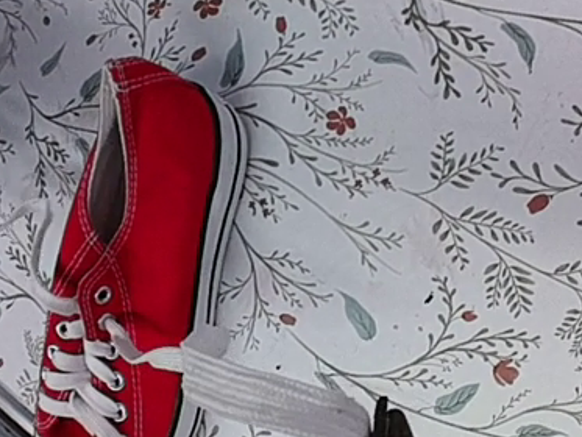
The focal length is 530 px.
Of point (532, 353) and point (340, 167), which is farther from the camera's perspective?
point (340, 167)

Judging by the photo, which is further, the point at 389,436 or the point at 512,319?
the point at 512,319

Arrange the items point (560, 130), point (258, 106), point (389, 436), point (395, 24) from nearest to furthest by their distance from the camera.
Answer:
point (389, 436) < point (560, 130) < point (395, 24) < point (258, 106)

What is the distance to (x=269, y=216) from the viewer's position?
0.26m

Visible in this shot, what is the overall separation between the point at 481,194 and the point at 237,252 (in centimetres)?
12.2

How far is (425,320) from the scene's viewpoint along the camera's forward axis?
23.7cm

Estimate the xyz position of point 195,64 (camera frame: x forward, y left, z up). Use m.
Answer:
(0.281, 0.053, 0.083)

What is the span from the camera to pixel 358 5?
25.2 cm

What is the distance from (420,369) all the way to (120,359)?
0.473 feet

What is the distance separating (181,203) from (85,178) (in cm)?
4.6

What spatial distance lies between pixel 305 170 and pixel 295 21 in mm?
79

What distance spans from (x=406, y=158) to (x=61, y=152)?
0.682ft

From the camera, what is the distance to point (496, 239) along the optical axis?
0.23 m

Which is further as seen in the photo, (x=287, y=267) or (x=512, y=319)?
(x=287, y=267)

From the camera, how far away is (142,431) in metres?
0.25

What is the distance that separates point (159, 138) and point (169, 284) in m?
0.07

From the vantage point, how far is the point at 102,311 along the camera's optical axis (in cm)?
24.4

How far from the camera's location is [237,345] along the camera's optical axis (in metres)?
0.27

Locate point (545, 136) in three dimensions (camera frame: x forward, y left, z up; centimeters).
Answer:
(22.2, -11.6, 3.6)

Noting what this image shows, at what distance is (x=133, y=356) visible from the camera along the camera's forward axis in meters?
0.24

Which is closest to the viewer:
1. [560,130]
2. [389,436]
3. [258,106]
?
[389,436]

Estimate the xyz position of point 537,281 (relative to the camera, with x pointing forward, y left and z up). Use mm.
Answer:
(221, -110, -31)

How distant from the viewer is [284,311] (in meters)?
0.26
